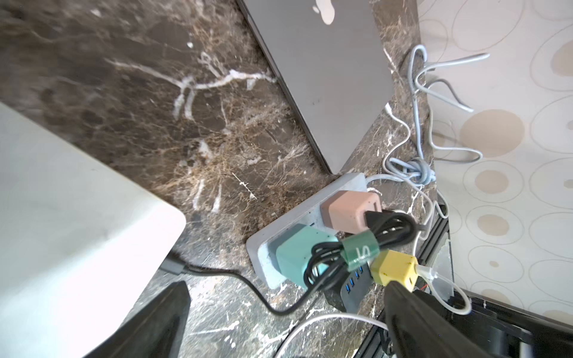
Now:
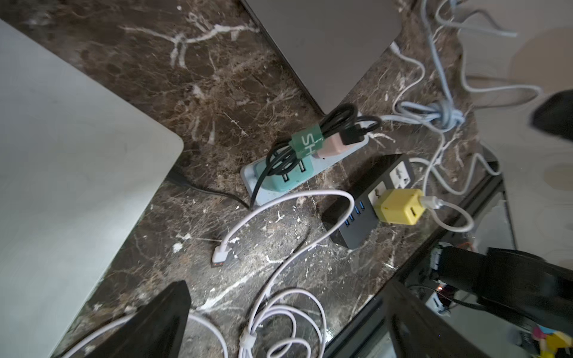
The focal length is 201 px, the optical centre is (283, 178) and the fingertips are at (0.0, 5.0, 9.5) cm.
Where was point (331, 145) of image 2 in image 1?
[355, 224]
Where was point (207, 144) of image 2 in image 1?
[211, 213]
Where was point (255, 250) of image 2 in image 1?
[254, 331]
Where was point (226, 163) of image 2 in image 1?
[231, 234]
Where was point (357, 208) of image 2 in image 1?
[356, 272]
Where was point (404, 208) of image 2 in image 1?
[404, 278]
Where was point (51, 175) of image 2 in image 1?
out of view
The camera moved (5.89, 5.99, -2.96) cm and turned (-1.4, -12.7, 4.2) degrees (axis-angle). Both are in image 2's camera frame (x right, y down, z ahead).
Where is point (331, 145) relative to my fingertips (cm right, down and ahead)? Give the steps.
In image 1: (355, 224)
Lens distortion: small
With the camera's turn undone = (355, 224) rotated by (1.4, 12.7, -4.2) degrees = (414, 216)
Shift in x = 414 - 331 = 83 px
Pixels from centre = 414 - 283 = 131 px
Depth = (focal length * move right - pixels from centre * move ahead) / shift = (201 * 5.89 - 131 * (-2.96)) / 83 = (1183.89 - (-387.76)) / 83 = 1571.65 / 83 = 18.9 cm
Right of the camera ~ 4.5 cm
Down from the camera ~ -2.9 cm
Offset = (right, down, depth) - fingertips = (4.5, -2.9, 18.9) - (0.0, 5.0, 9.5) = (4.5, -7.9, 9.4) cm
Between the fingers? no
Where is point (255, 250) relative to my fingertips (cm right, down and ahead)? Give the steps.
In image 1: (254, 331)
Lens distortion: small
With the camera's turn undone = (254, 331) rotated by (1.4, 12.7, -4.2) degrees = (310, 323)
Shift in y = 323 - 250 = 73 px
Pixels from centre = 323 - 178 = 145 px
Depth = (focal length * move down - pixels from centre * move ahead) / shift = (201 * 5.99 - 145 * (-2.96)) / 73 = (1203.99 - (-429.2)) / 73 = 1633.19 / 73 = 22.4 cm
Right of the camera ~ -3.2 cm
Down from the camera ~ 7.4 cm
Offset = (right, down, depth) - fingertips = (-3.2, 7.4, 22.4) - (0.0, 5.0, 9.5) = (-3.2, 2.4, 12.9) cm
Between the fingers? no
